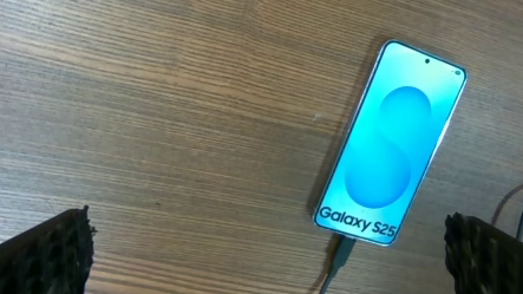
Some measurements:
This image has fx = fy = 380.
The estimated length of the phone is 0.15 m.
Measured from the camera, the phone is 0.27 m away.
